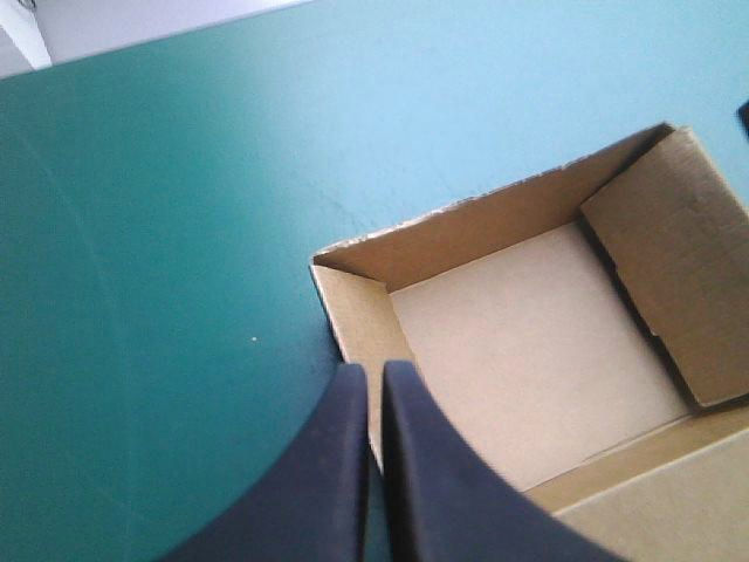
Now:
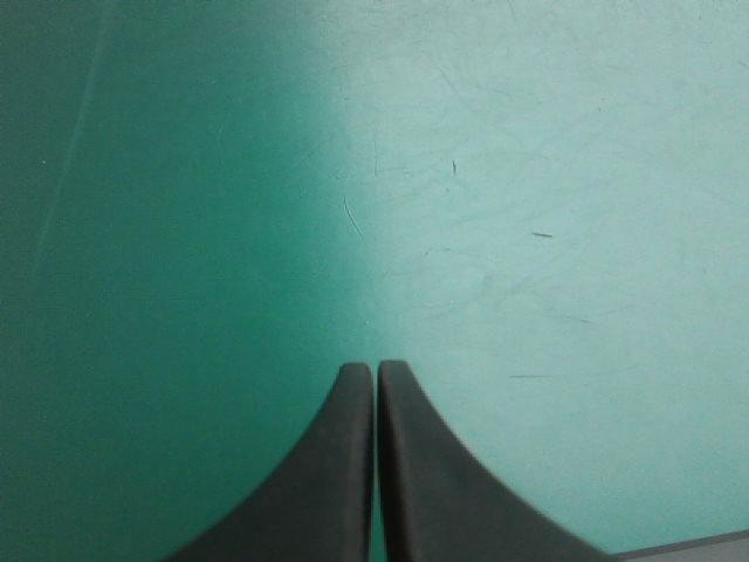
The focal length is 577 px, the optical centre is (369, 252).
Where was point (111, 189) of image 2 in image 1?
out of view
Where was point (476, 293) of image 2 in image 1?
out of view
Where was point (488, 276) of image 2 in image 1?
out of view
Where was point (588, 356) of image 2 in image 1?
out of view
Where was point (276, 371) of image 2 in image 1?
out of view
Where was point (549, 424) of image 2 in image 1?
out of view
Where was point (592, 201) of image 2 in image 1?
out of view
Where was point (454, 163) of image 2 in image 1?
out of view
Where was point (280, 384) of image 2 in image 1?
out of view
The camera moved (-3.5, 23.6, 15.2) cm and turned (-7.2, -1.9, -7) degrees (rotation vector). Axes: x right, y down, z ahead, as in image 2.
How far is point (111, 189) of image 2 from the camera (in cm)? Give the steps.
Same point in image 1: out of view, so can't triangulate
Estimated depth ≈ 27.6 cm
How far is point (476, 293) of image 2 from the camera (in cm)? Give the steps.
Same point in image 1: out of view, so can't triangulate
Estimated depth ≈ 24.9 cm
